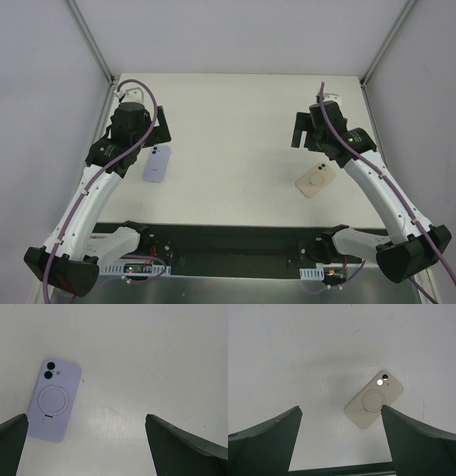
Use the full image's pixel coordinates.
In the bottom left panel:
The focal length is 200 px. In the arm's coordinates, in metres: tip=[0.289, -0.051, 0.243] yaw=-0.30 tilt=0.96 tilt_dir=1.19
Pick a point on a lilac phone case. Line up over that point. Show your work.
Lilac phone case: pixel (54, 400)
Going straight down, the gripper lands at: (73, 413)
Offset right in the picture ≈ -0.036 m
Offset up in the picture ≈ 0.025 m
Picture right, in the arm's axes = (cos(yaw), sin(yaw)) = (cos(-0.30), sin(-0.30)) = (0.955, -0.296)
Picture up, in the arm's axes = (-sin(yaw), cos(yaw)) = (0.296, 0.955)
Move = offset right × picture right + offset up × picture up = -0.036 × (0.955, -0.296) + 0.025 × (0.296, 0.955) = (-0.027, 0.035) m
New position = tip + move = (0.289, -0.051) + (-0.027, 0.035) = (0.262, -0.016) m
Distance to move = √((-0.027)² + 0.035²) = 0.044 m
Lined up already (within 0.02 m)? 0.044 ≥ 0.02, so no
